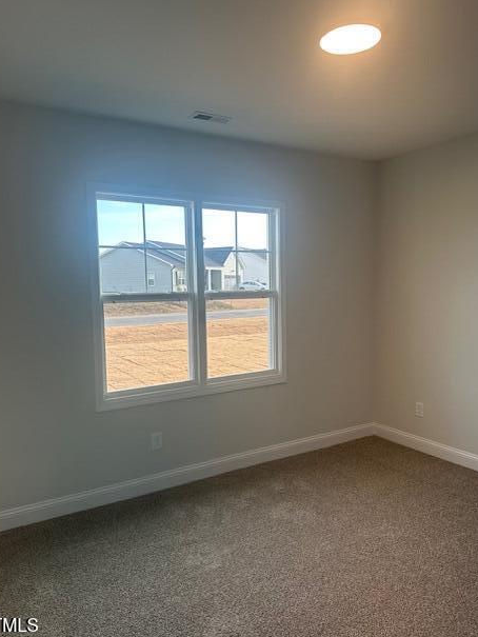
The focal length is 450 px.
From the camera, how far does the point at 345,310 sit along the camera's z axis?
4.15 meters

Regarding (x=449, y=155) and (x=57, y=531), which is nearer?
(x=57, y=531)

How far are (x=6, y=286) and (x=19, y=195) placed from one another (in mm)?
553

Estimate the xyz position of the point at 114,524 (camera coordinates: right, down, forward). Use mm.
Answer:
(-770, 1273, 2775)

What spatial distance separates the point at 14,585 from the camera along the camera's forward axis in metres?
2.22

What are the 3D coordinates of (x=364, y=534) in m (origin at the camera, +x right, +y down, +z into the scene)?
(0.74, 1.27, 2.64)

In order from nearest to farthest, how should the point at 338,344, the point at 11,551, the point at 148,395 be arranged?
1. the point at 11,551
2. the point at 148,395
3. the point at 338,344

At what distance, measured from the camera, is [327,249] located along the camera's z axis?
3.99m

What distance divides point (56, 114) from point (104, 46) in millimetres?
910

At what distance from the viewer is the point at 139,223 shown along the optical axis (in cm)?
315

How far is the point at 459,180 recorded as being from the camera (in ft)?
11.6

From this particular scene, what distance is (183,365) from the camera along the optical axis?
3392 mm

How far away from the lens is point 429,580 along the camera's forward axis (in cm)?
222

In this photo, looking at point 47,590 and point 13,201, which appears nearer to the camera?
point 47,590

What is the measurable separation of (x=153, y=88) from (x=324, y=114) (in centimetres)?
113

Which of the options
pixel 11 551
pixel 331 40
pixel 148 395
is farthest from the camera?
pixel 148 395

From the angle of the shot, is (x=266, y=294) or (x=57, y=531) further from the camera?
(x=266, y=294)

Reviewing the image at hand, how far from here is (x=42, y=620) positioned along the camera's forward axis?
2.00m

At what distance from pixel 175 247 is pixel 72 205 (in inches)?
30.2

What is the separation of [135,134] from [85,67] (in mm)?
830

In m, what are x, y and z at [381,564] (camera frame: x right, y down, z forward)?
(0.75, 1.29, 2.36)

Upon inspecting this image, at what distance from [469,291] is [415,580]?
219 centimetres

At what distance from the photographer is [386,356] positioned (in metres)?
4.25
